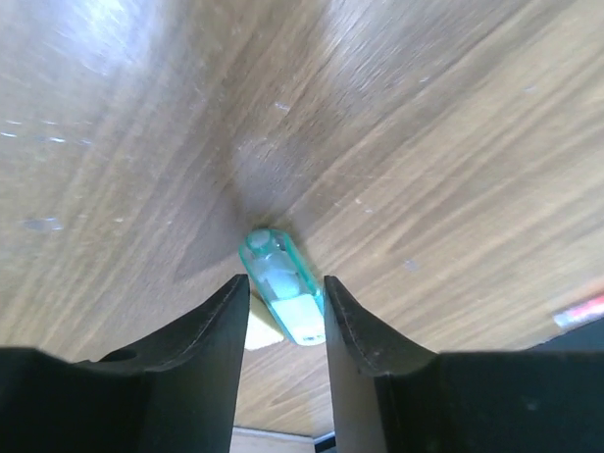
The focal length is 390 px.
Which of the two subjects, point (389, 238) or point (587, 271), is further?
point (587, 271)

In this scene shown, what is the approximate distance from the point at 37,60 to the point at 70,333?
14.6 cm

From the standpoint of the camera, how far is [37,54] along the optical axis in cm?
9.6

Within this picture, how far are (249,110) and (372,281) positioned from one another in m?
0.109

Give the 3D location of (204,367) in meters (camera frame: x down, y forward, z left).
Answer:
(0.029, 0.078, 0.020)

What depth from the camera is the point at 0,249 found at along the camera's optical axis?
0.144 m

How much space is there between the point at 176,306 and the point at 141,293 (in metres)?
0.019

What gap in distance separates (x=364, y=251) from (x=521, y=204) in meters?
0.068

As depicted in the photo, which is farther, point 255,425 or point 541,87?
point 255,425

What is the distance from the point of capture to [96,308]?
179mm

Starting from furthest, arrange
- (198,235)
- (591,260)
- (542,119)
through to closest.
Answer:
(591,260) > (198,235) > (542,119)

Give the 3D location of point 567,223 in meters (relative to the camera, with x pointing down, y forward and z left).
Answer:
(-0.002, 0.172, -0.120)

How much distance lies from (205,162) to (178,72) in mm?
30

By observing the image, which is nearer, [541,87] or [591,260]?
[541,87]

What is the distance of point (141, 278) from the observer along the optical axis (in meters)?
0.167

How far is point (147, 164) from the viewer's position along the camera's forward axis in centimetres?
12.4

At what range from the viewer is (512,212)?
162 millimetres

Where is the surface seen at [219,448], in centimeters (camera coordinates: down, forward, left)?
(5.4, 9.2, 2.0)

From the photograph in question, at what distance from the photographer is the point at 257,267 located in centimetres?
15.5

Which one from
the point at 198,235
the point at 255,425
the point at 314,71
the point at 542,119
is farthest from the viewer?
the point at 255,425

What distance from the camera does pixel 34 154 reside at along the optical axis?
0.383 feet

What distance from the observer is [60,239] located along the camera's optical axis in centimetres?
14.4

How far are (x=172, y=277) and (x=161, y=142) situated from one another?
0.071m
